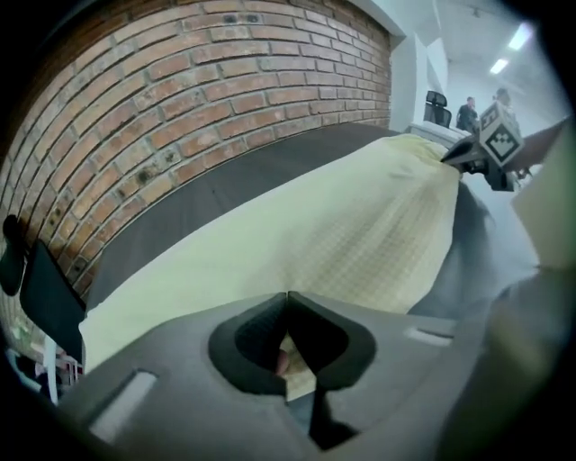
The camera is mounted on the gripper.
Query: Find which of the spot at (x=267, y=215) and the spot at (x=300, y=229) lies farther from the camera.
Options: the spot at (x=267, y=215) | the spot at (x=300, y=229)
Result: the spot at (x=267, y=215)
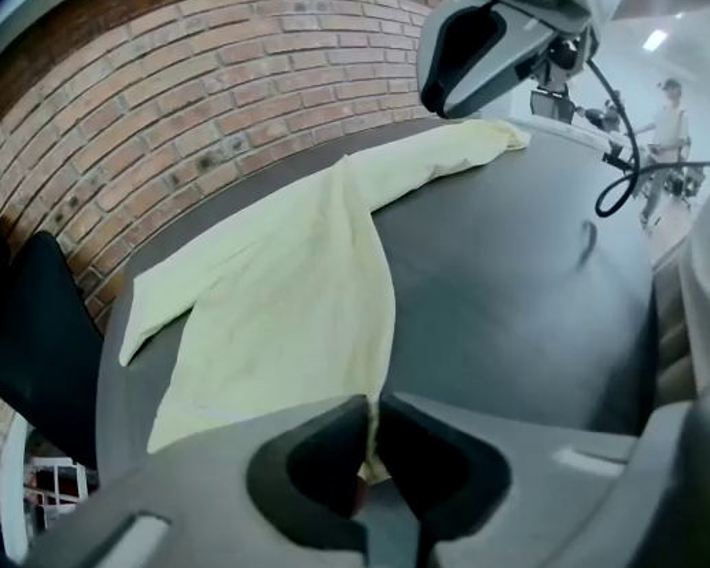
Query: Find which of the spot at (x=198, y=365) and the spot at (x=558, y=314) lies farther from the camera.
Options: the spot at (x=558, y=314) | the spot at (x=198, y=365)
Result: the spot at (x=198, y=365)
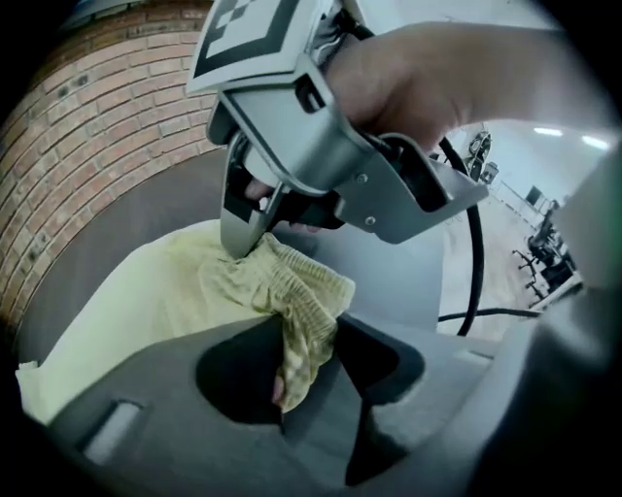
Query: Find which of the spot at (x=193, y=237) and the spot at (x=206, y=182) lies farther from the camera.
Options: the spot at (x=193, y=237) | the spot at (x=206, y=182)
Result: the spot at (x=206, y=182)
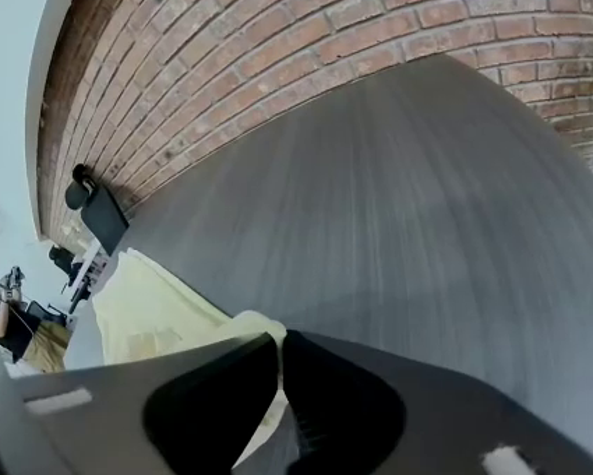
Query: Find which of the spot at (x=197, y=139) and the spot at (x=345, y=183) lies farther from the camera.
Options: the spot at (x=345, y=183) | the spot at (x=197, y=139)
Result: the spot at (x=197, y=139)
